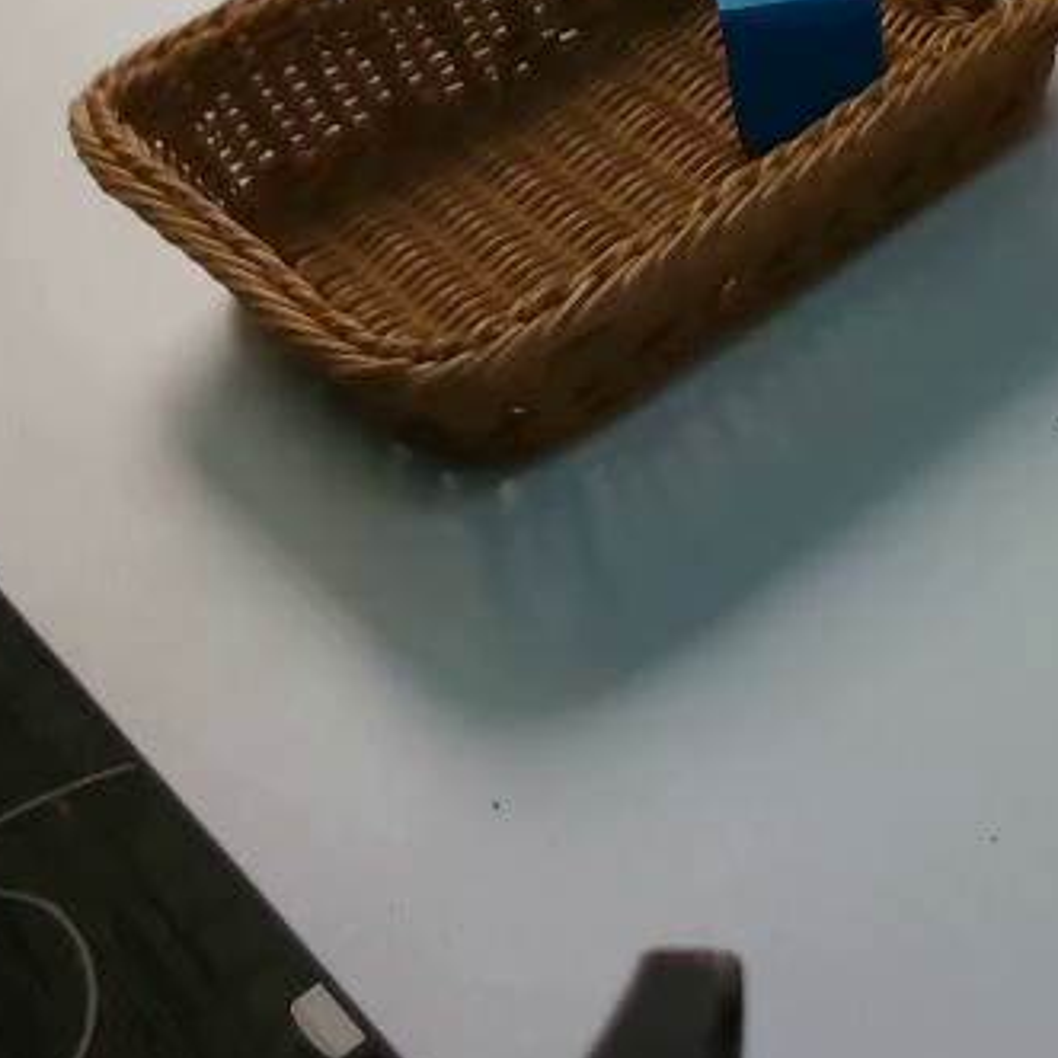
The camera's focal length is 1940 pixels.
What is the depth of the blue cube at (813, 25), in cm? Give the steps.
Real size ≈ 4.9 cm
Opposite edges: (723, 38), (881, 16)
Size in the image = √((881 − 723)² + (38 − 16)²) = 160 px
Depth = focal length × real size / size in the image = 1940 × 4.9 / 160 = 59.4 cm
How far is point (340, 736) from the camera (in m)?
0.498
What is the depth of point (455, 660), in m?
0.512
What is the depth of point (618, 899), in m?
0.458
